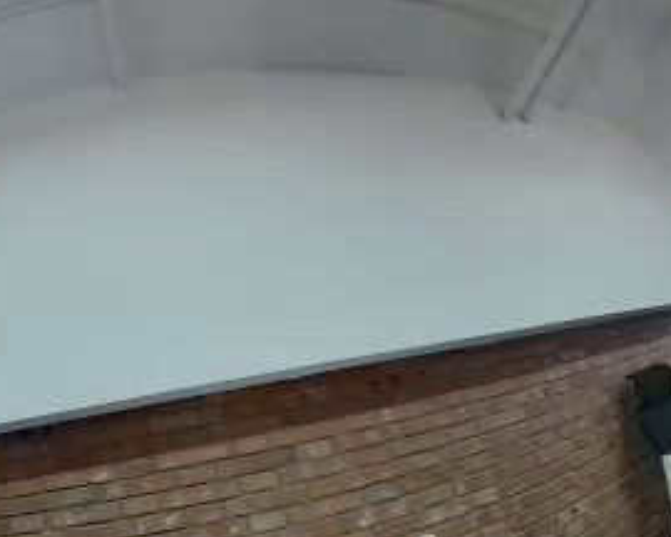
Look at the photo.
> Please give distance of point (123, 351) from point (78, 302).
A: 154 mm B: 232 mm C: 102 mm
B
> What's the z-distance of point (227, 160) from the camera?
A: 822 mm B: 1476 mm C: 458 mm
B
> Does the camera see point (123, 351) from a shorter distance than point (381, 110)?
A: No B: Yes
B
> Answer this for the image: point (3, 170) closer to the camera than point (88, 334)?
A: No B: Yes
A
> How far is point (78, 302) from me, looking through this camera?
A: 969 mm B: 691 mm
A
> What's the range from the camera to point (478, 232)?
A: 1041 mm B: 1595 mm C: 680 mm D: 2442 mm
B
